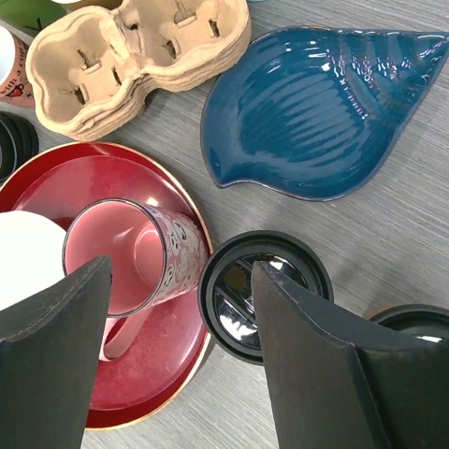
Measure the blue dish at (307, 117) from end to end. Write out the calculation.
Real span ≈ 17.1 cm
Endpoints: (204, 110), (410, 117)
Span in pixels = √((410 - 204)² + (117 - 110)²) = 206 px
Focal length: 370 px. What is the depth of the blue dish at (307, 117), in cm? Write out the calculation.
Depth = focal length × real span / span in pixels = 370 × 17.1 / 206 = 30.7 cm
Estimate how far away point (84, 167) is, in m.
0.410
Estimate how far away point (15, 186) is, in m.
0.427
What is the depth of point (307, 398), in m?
0.082
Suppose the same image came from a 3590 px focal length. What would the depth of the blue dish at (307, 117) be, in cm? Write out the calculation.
Depth = focal length × real span / span in pixels = 3590 × 17.1 / 206 = 298.0 cm
